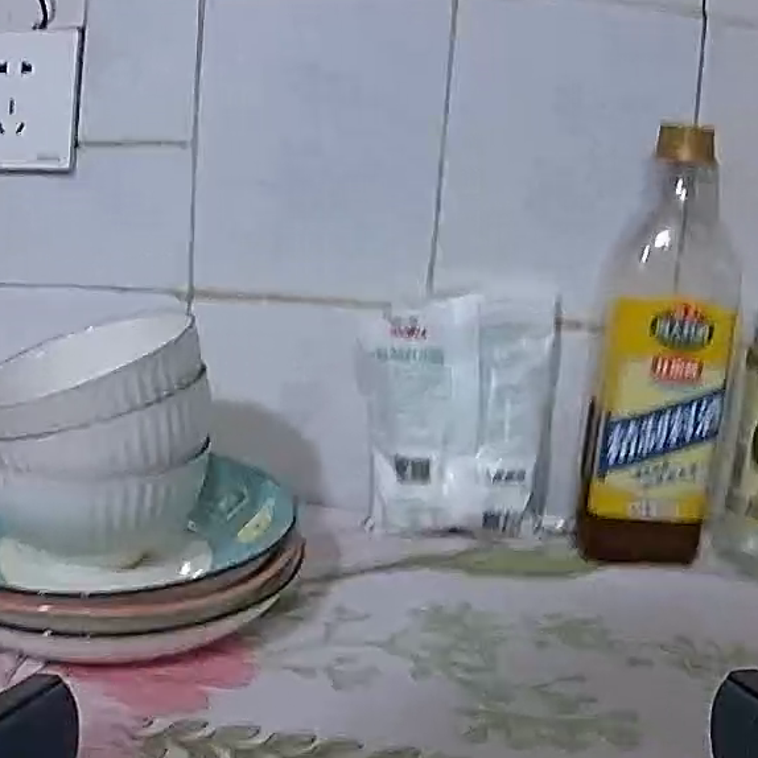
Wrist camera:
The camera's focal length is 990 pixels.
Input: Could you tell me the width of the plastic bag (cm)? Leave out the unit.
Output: 10.8
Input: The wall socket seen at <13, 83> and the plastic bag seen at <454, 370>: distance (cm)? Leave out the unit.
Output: 33.5
